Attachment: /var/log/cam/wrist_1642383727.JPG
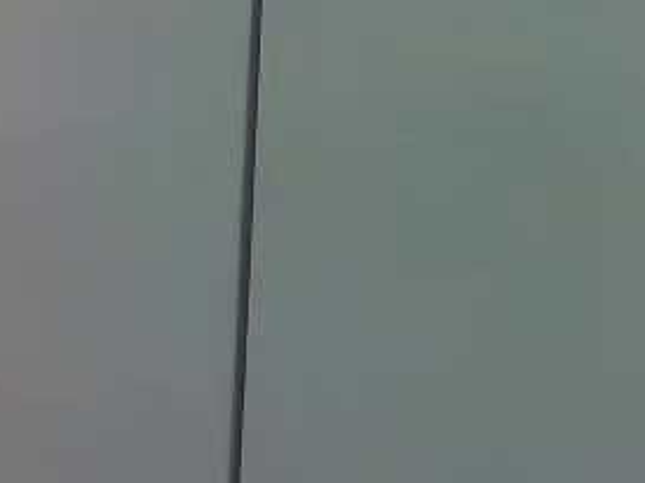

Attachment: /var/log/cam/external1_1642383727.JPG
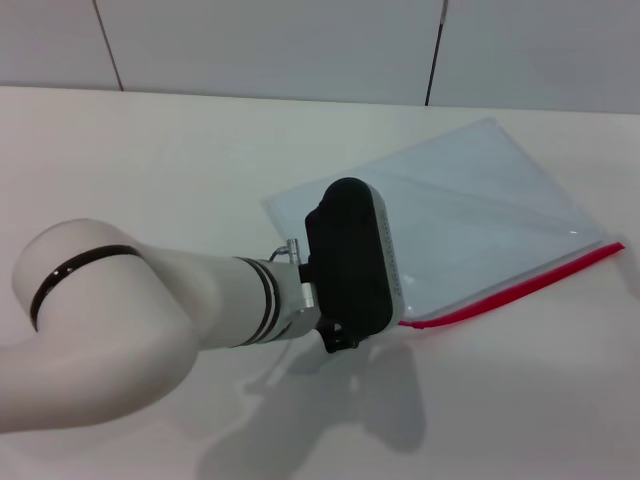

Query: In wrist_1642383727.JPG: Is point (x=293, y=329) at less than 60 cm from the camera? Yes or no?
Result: yes
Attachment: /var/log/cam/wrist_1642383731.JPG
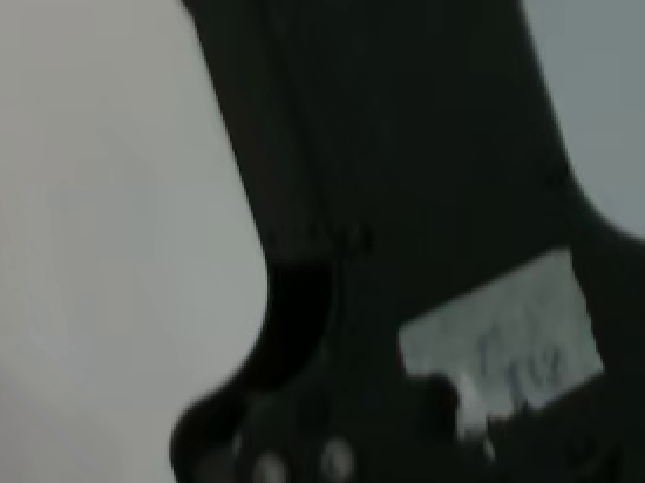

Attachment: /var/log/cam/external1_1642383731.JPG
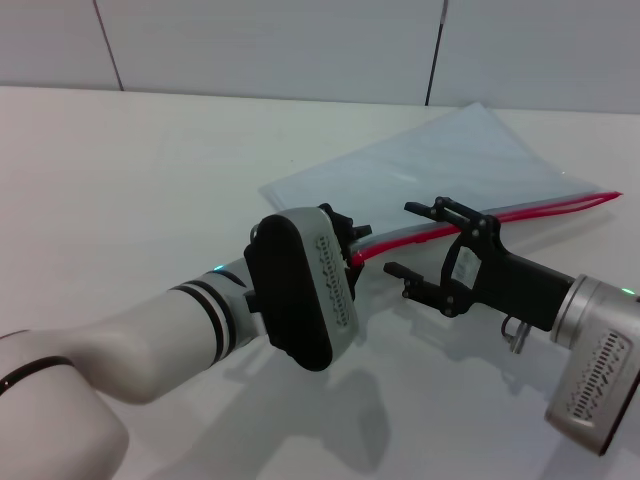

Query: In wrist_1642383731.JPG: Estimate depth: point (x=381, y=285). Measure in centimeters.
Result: 17.7
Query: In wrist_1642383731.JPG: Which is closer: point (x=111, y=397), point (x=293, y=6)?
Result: point (x=293, y=6)
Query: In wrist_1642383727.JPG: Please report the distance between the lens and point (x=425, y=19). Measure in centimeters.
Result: 38.3
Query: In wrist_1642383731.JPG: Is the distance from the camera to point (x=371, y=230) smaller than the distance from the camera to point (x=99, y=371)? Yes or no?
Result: yes
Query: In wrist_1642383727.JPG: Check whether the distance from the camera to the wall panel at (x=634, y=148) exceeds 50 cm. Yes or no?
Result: no
